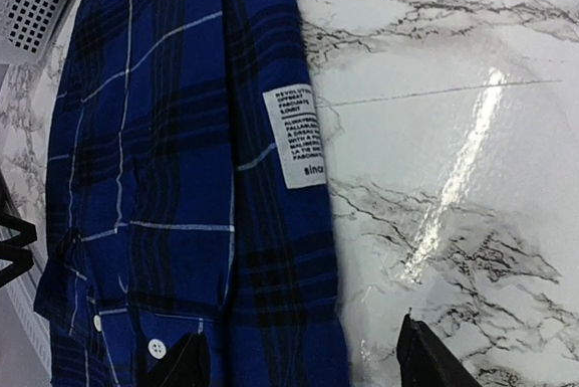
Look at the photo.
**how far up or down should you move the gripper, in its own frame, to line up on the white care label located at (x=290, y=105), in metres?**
up: 0.046 metres

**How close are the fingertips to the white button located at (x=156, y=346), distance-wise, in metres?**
~0.126 metres

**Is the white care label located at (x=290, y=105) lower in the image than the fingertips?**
no

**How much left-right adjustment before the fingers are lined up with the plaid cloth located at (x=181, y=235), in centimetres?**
left: 6.0 centimetres

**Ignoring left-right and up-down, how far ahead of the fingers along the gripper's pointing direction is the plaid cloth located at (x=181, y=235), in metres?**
~0.085 metres

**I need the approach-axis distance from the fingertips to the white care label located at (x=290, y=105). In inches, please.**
~3.9 inches

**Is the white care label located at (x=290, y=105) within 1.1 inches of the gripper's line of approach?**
no

